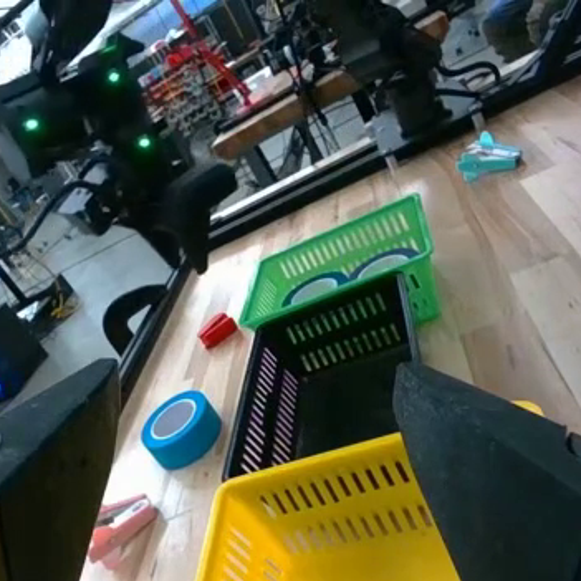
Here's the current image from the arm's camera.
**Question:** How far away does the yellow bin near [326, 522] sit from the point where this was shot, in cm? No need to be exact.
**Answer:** 27 centimeters

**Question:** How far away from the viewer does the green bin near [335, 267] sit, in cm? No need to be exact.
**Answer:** 49 centimeters

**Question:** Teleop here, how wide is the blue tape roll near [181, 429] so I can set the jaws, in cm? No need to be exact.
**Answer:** 6 centimeters

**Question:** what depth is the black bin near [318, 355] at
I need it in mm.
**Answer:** 404 millimeters

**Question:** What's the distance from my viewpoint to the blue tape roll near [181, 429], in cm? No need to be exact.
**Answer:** 41 centimeters

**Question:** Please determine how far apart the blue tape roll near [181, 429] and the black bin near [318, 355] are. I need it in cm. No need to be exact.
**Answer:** 12 centimeters

